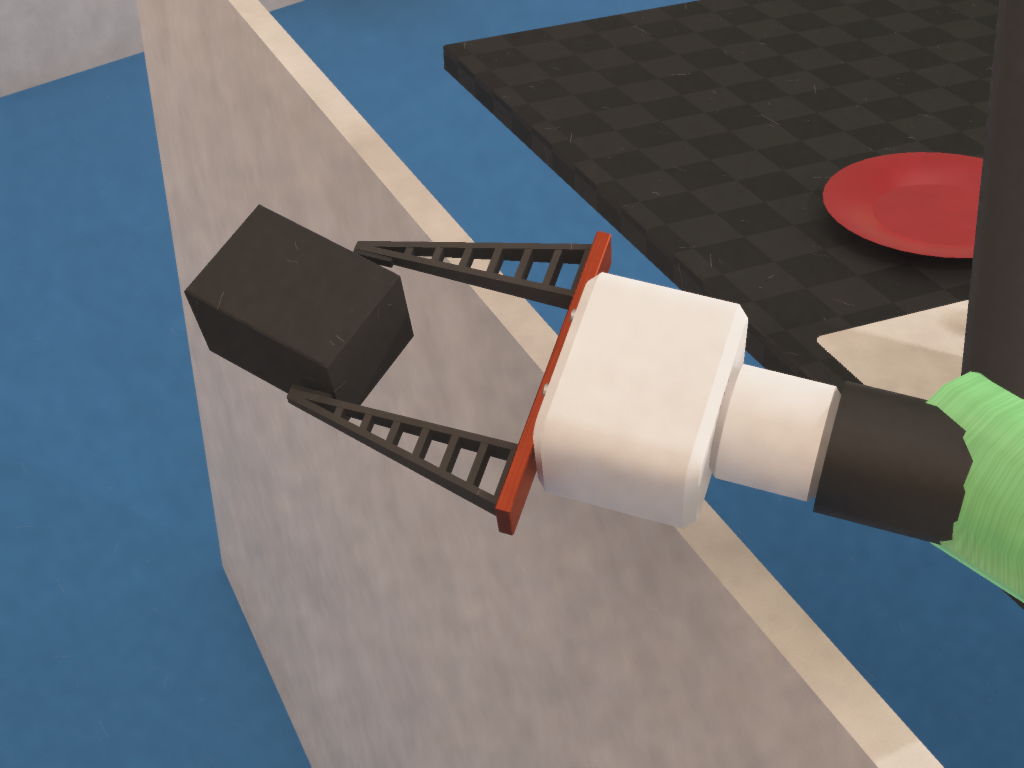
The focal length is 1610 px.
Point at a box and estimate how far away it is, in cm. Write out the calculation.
Position in the image: (300, 309)
Opposite edges: (207, 264), (394, 360)
Apparent size = √((394 - 207)² + (360 - 264)²) = 210 px
Real size ≈ 8.3 cm
Depth = focal length · real size / apparent size = 1610 · 8.3 / 210 = 63.6 cm
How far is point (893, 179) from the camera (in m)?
1.410
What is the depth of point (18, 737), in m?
1.731
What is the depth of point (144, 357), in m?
2.380
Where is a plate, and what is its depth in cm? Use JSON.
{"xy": [910, 201], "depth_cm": 138.2}
